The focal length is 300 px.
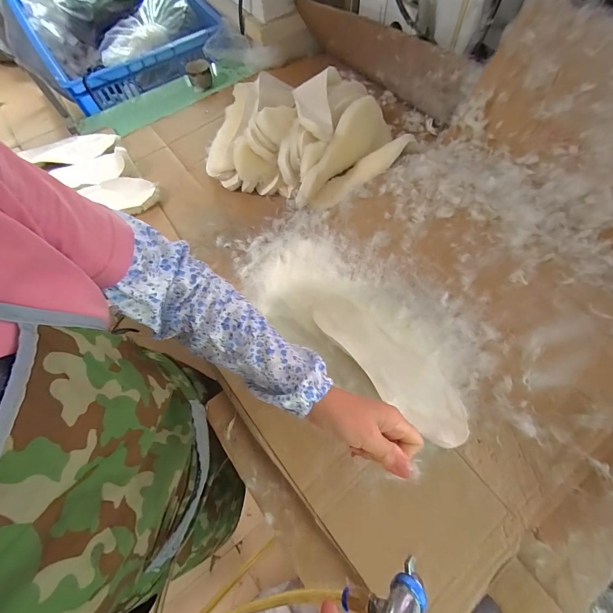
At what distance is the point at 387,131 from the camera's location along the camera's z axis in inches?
27.47

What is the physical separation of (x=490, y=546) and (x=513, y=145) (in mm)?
639

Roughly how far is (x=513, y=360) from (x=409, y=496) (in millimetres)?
248

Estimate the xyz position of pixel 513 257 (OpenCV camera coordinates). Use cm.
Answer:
(34.3, -8.2, 50.2)

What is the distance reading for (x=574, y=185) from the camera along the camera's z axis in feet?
1.633

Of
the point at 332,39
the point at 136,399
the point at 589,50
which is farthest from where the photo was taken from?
the point at 332,39

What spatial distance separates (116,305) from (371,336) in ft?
1.097

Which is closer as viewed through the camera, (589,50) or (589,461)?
(589,461)

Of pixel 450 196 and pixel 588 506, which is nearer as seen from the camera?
pixel 588 506

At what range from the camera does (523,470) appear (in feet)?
1.316

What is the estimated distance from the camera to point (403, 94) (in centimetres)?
76.8

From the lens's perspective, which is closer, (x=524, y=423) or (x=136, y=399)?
(x=136, y=399)

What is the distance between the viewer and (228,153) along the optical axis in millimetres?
600

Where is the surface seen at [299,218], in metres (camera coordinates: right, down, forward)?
(-0.014, -0.161, 0.558)

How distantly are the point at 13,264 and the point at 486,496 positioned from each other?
53.1 centimetres

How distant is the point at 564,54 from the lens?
1.538ft

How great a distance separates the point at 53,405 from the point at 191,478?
23.8 centimetres

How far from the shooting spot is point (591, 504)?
1.220 ft

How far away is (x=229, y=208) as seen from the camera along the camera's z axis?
2.131ft

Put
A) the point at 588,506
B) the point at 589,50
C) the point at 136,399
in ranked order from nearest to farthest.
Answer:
the point at 136,399 → the point at 588,506 → the point at 589,50

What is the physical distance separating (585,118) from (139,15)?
45.82 inches

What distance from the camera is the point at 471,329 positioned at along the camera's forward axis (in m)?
0.468

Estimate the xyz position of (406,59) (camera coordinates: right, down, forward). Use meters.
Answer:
(0.216, -0.536, 0.657)
